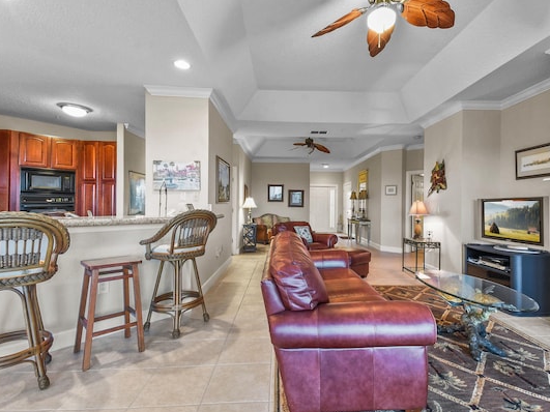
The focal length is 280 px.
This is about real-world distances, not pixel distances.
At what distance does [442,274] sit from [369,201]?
529 cm

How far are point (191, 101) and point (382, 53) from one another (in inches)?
96.7

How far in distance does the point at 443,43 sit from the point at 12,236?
4.27 m

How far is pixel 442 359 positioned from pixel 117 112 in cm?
499

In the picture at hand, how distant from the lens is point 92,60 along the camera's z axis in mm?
2863

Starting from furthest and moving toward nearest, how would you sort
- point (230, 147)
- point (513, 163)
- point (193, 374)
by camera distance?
point (230, 147)
point (513, 163)
point (193, 374)

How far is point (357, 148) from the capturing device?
25.0 ft

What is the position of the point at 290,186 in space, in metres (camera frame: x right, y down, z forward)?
(0.52, -0.61, 8.86)

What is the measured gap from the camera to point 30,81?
3.37 metres

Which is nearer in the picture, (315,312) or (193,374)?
(315,312)

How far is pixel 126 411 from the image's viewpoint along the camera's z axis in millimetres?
1647

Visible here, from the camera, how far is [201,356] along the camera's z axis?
2194 millimetres

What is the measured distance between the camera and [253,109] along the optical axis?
4606 mm

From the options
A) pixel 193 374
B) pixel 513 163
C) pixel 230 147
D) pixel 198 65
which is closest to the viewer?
pixel 193 374

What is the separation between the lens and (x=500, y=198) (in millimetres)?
3526

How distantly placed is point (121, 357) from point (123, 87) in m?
2.95

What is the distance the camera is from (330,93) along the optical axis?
4.56 m

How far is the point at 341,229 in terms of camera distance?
36.0ft

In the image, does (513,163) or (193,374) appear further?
(513,163)

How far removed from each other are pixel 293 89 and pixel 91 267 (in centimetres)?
371

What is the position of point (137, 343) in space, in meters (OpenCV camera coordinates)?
(-1.13, 1.14, 2.45)

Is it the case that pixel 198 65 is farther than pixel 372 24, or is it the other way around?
pixel 198 65

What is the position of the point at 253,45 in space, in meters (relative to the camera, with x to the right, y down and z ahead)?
(-0.24, -1.89, 3.29)
